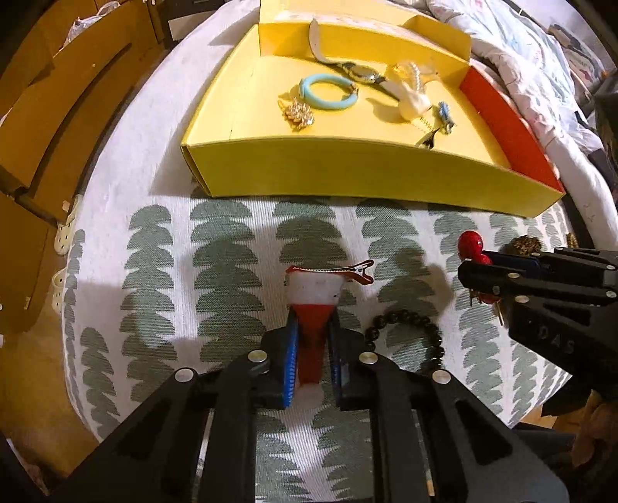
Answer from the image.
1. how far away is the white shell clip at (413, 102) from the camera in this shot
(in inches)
6.7 in
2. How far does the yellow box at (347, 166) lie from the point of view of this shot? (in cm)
13.6 cm
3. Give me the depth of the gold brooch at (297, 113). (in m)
0.186 m
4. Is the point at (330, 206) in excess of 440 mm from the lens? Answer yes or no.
no
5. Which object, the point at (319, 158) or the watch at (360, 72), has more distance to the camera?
the watch at (360, 72)
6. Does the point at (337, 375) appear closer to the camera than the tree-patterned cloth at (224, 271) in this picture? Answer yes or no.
yes
